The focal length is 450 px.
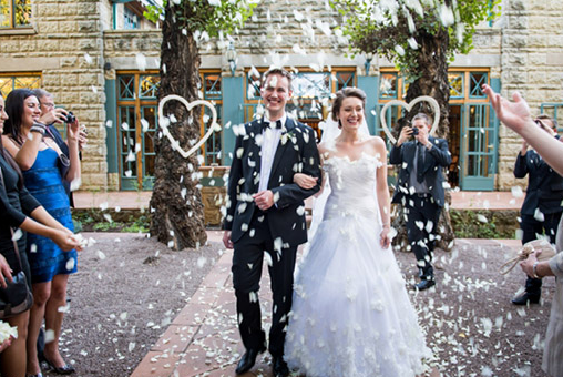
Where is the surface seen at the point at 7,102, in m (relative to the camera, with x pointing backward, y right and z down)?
(-3.11, -1.87, -0.58)

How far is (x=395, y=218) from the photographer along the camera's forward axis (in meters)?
7.25

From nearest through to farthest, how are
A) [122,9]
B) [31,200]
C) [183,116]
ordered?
1. [31,200]
2. [183,116]
3. [122,9]

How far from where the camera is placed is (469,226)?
8753 millimetres

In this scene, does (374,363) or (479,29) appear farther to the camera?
(479,29)

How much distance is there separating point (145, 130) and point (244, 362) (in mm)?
11584

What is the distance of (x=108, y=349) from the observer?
3609 millimetres

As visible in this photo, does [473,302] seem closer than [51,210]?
No

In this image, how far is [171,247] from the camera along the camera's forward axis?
6.92 metres

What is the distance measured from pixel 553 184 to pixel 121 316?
14.7 feet

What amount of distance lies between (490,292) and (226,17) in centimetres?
549

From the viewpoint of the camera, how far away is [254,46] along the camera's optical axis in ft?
42.7

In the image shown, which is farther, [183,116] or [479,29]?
[479,29]

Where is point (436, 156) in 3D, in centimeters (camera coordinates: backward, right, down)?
(-513, 178, -36)

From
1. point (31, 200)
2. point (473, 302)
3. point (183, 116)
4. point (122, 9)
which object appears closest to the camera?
point (31, 200)

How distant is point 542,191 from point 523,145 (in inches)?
20.1

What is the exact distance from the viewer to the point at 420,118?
204 inches

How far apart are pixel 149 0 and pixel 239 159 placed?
14737mm

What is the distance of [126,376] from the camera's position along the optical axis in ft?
10.3

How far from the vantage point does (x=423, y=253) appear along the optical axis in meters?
5.14

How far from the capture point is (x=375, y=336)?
280 centimetres

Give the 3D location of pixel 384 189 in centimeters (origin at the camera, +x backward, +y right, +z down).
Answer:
(-341, 78, 0)

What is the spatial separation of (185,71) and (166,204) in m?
2.07
